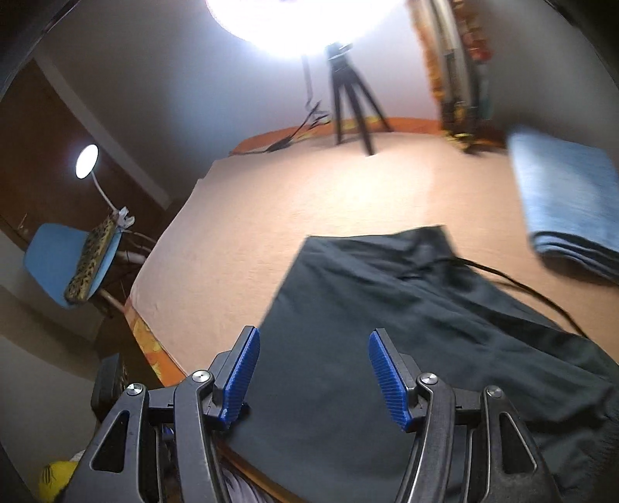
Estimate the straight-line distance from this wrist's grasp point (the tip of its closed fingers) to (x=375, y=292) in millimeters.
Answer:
125

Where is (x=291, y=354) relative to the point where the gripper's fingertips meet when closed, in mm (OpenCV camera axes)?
(-20, 59, 108)

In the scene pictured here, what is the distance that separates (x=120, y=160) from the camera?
1161 mm

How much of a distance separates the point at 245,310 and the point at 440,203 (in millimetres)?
301

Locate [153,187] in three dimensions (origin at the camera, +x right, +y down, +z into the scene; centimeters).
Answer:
(-114.5, -55.6, 141.2)

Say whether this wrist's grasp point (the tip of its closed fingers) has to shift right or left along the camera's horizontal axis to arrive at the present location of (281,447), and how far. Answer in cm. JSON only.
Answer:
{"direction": "left", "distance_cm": 2.9}

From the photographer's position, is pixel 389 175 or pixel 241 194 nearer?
pixel 389 175

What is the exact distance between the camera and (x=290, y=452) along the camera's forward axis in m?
0.172

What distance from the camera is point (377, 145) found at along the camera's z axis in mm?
388

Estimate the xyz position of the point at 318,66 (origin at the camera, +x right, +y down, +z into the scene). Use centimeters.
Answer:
(1.7, -38.7, 35.2)

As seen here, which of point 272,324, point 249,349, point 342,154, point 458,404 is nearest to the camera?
point 458,404

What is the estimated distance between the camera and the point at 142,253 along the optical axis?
86.9 centimetres

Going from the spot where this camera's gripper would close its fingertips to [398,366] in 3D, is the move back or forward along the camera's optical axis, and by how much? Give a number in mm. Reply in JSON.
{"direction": "back", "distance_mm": 48}

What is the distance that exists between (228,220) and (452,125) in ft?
1.490

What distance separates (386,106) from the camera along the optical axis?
15.71 inches

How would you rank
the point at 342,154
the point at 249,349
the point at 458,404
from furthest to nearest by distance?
the point at 342,154 → the point at 249,349 → the point at 458,404

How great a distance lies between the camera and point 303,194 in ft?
1.275

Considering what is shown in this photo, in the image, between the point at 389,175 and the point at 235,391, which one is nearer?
the point at 235,391

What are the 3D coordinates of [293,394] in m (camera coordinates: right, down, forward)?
(-0.016, 0.129, 0.211)

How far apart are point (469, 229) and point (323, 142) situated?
1.140 feet

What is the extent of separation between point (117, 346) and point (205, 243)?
123.6cm

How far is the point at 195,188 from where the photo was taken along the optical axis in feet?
1.989

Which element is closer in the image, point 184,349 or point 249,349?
point 249,349

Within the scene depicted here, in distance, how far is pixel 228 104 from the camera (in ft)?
1.788

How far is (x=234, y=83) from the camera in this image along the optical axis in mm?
465

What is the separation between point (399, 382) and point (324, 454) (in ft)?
0.520

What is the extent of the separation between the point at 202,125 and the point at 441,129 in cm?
73.8
